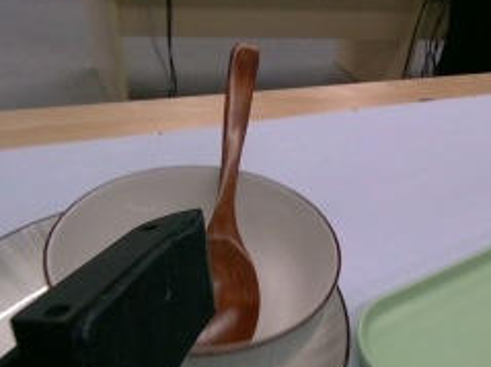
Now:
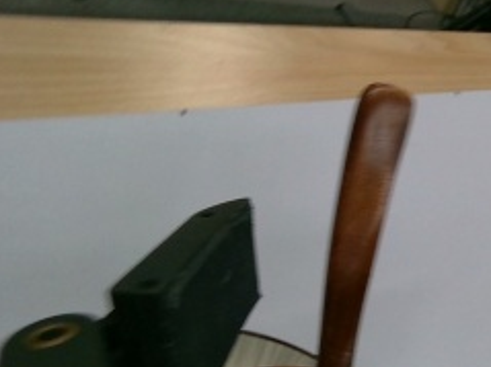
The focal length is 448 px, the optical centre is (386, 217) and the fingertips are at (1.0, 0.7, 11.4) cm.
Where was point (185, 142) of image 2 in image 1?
[162, 146]
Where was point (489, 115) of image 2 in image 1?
[383, 118]
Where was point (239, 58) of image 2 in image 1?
[198, 112]
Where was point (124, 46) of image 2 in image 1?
[121, 114]
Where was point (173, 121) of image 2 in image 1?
[154, 138]
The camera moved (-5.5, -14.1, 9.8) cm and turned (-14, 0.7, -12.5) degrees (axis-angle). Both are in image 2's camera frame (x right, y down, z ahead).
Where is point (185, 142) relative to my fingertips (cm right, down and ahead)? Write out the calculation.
In image 1: (162, 146)
Lens distortion: small
With the camera's turn undone = (162, 146) rotated by (14, -0.7, 12.5) degrees = (170, -27)
Disparity in y = -27 − 142 = -169 px
Pixels from centre = -27 − 217 = -244 px
Depth = (focal length × move down − pixels from centre × move ahead) ÷ disparity = (448 × (-14.1) − (-244) × 9.8) ÷ (-169) = (-6316.8 − (-2391.2)) ÷ (-169) = -3925.6 ÷ (-169) = 23.2 cm
Right of the camera = (x − centre x) × depth ÷ focal length = (185 − 386) × 23.2 ÷ 448 = -10.4 cm
Down from the camera = (y − centre y) × depth ÷ focal length = (142 − 217) × 23.2 ÷ 448 = -3.9 cm
From the fingertips = (right, down, depth) − fingertips = (-10.4, -3.9, 23.2) − (1.0, 0.7, 11.4) = (-11.4, -4.6, 11.8) cm
Between the fingers? no
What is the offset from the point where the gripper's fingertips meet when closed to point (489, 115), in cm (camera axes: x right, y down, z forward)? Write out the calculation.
In image 1: (383, 118)
Lens distortion: small
With the camera's turn undone = (383, 118) rotated by (14, -0.7, 12.5) degrees = (413, -4)
Disparity in y = -4 − 115 = -119 px
Pixels from centre = -4 − 217 = -221 px
Depth = (focal length × move down − pixels from centre × move ahead) ÷ disparity = (448 × (-14.1) − (-221) × 9.8) ÷ (-119) = (-6316.8 − (-2165.8)) ÷ (-119) = -4151 ÷ (-119) = 34.9 cm
Right of the camera = (x − centre x) × depth ÷ focal length = (489 − 386) × 34.9 ÷ 448 = 8.0 cm
Down from the camera = (y − centre y) × depth ÷ focal length = (115 − 217) × 34.9 ÷ 448 = -7.9 cm
From the fingertips = (right, down, depth) − fingertips = (8.0, -7.9, 34.9) − (1.0, 0.7, 11.4) = (7.0, -8.6, 23.5) cm
Between the fingers? no
